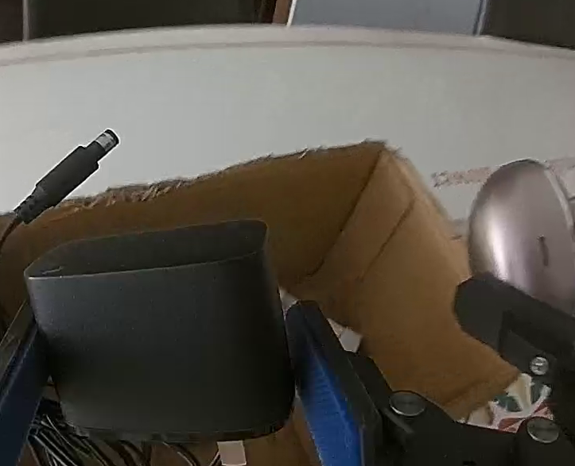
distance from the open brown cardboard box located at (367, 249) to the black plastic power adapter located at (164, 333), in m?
Looks like 0.237 metres.
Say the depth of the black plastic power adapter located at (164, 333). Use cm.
I'd estimate 9.2 centimetres.
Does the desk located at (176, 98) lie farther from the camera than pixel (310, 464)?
Yes.
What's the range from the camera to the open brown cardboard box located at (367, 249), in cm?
It's roughly 31.7 centimetres from the lens.
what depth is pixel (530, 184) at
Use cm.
14.4 centimetres from the camera.
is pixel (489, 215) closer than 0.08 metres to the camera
No.
